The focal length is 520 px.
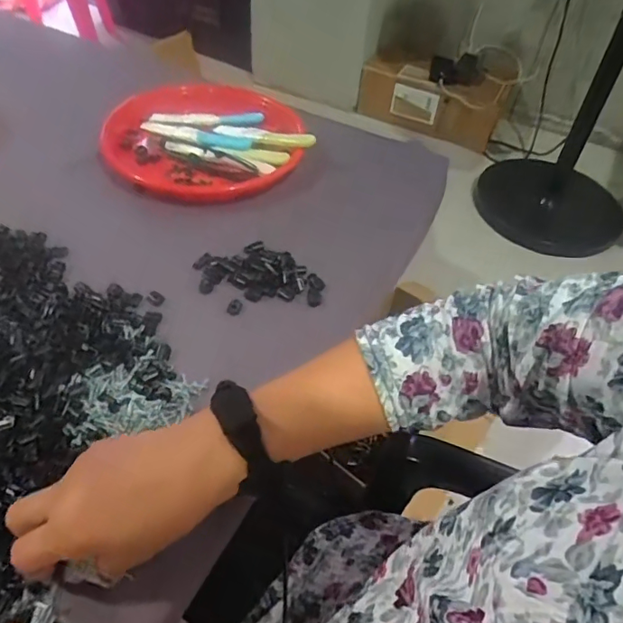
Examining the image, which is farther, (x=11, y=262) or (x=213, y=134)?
(x=213, y=134)

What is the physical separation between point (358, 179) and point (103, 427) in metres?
0.47

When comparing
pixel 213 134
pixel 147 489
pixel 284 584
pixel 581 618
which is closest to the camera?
pixel 581 618

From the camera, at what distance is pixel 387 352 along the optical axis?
13.06 inches

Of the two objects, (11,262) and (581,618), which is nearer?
(581,618)

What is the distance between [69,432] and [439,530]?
275mm

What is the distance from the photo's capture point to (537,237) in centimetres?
155.6

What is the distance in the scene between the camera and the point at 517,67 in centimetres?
200.4

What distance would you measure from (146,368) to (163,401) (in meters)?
0.04

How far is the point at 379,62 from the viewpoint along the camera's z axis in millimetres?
1936

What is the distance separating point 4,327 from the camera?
430mm

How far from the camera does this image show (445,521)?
0.31m

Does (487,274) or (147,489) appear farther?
(487,274)

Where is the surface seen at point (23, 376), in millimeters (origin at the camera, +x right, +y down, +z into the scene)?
(-217, 49, 389)

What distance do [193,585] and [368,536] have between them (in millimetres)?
190

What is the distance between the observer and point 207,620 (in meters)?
0.48

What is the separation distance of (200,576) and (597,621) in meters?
0.24

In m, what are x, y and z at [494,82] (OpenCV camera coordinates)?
(0.719, -0.900, 2.033)

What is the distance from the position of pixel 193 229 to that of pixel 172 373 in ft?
1.00

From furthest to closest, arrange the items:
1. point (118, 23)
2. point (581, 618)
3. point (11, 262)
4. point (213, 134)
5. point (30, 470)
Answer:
point (118, 23) → point (213, 134) → point (11, 262) → point (30, 470) → point (581, 618)

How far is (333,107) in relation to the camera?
2.22m

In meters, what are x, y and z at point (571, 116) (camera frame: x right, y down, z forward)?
(1.251, -0.935, 2.482)

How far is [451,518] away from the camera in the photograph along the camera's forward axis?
309 mm
